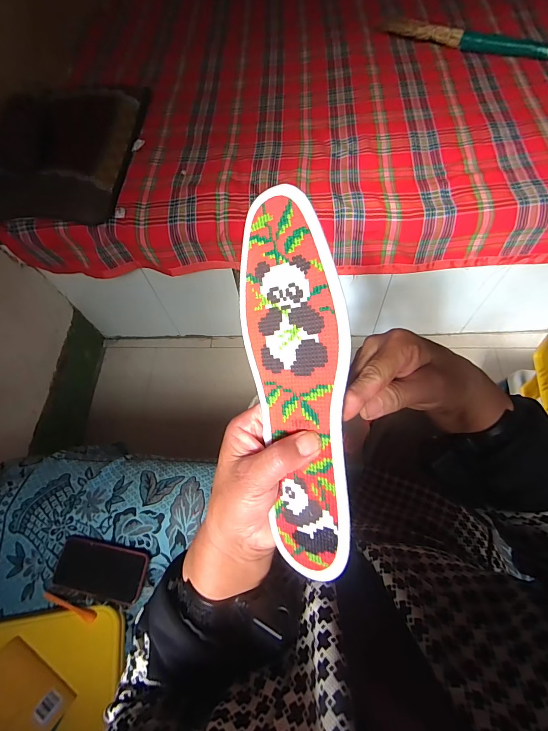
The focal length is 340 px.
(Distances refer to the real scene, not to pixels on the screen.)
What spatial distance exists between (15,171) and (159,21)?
3.476 ft

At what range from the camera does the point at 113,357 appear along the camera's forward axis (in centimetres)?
128.0

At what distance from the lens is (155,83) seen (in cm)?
106.5

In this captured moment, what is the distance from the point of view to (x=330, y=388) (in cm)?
19.9

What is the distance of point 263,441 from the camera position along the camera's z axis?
232 mm

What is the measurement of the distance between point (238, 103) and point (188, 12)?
720mm

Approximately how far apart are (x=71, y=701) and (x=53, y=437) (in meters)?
0.709

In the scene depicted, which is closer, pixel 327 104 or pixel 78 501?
pixel 78 501

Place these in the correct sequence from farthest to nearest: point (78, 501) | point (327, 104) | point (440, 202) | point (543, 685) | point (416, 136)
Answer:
point (327, 104) > point (416, 136) > point (440, 202) > point (78, 501) > point (543, 685)

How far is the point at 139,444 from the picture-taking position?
1.220 meters

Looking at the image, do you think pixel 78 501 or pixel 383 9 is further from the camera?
pixel 383 9

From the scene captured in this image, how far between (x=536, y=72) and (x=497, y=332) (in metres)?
0.751

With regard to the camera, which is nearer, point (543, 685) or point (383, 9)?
point (543, 685)

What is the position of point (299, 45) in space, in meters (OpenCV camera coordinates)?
(0.083, -1.043, 1.096)

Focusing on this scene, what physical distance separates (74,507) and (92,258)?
0.594 m

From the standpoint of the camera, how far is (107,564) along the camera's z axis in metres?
0.592

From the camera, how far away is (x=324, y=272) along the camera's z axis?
191mm

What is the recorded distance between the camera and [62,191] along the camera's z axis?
2.566 ft

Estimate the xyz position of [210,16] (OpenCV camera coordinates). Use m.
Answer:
(-0.244, -1.337, 1.286)

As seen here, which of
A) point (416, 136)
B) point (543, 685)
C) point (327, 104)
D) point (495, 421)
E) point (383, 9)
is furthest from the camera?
point (383, 9)

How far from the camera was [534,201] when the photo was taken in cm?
73.2

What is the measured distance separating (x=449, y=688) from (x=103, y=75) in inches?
64.12

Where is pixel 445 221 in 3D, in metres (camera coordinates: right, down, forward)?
(0.384, -0.322, 0.750)
